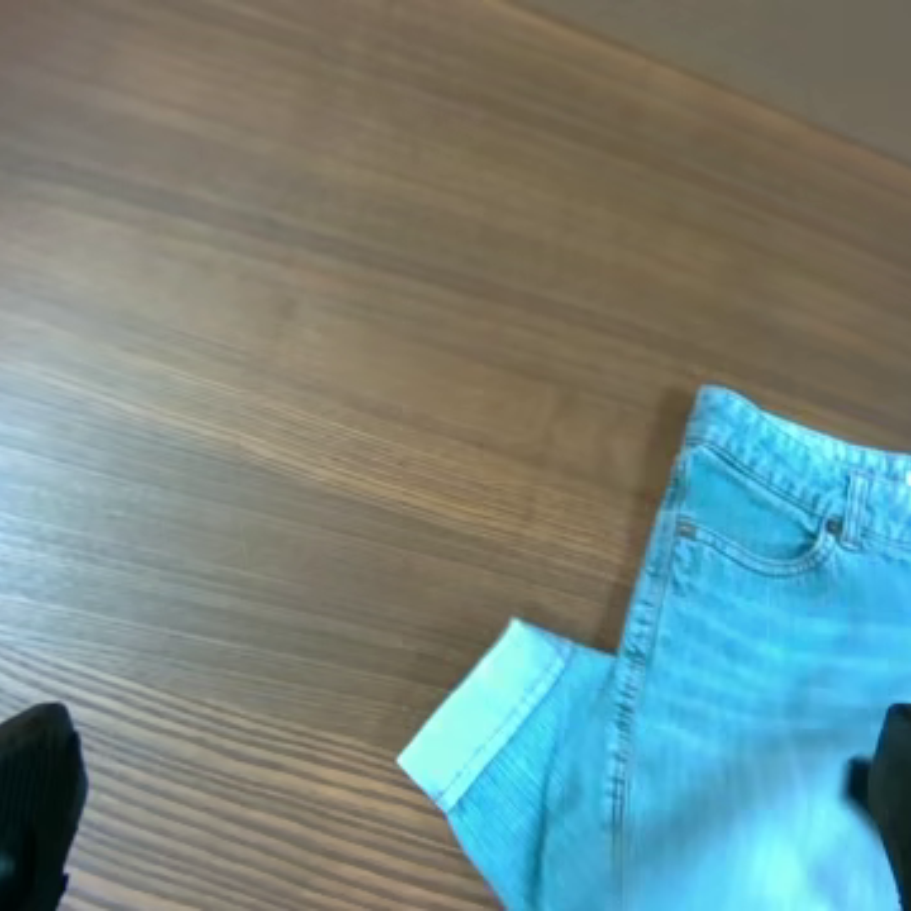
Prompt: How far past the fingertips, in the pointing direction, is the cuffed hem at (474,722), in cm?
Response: 23.2 centimeters from the fingertips.

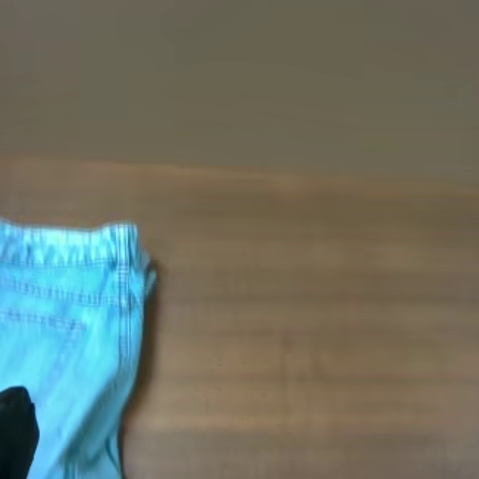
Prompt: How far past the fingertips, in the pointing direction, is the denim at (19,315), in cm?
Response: 29.5 centimeters from the fingertips.

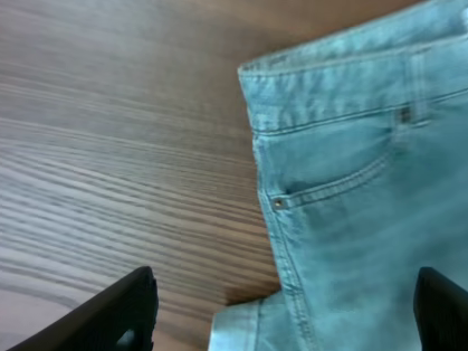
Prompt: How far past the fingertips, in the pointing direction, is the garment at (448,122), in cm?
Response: 17.6 centimeters from the fingertips.

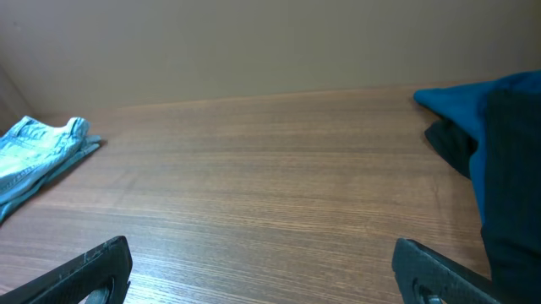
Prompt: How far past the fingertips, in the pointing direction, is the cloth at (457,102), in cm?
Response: 34.0 centimeters from the fingertips.

